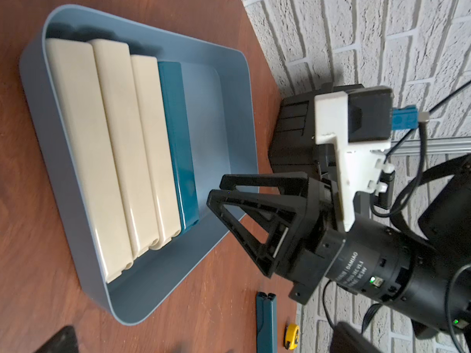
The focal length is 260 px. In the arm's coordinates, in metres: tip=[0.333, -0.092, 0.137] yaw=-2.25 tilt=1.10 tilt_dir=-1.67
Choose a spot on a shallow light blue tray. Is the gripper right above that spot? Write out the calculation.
Shallow light blue tray: at (214, 65)
Going straight down, the gripper lands at: (32, 276)
Gap right in the picture ≈ 0.207 m
Gap up in the picture ≈ 0.206 m
Picture right, in the arm's axes = (cos(yaw), sin(yaw)) = (cos(-2.25), sin(-2.25)) = (-0.628, -0.778)
Picture up, in the arm's axes = (-sin(yaw), cos(yaw)) = (0.778, -0.628)
Move = gap right × picture right + gap up × picture up = 0.207 × (-0.628, -0.778) + 0.206 × (0.778, -0.628) = (0.030, -0.290) m
Goal = tip + move = (0.333, -0.092) + (0.030, -0.290) = (0.363, -0.382) m
Distance to move = √(0.030² + (-0.290)²) = 0.292 m
Lined up (within 0.02 m)? 0.292 ≥ 0.02, so no
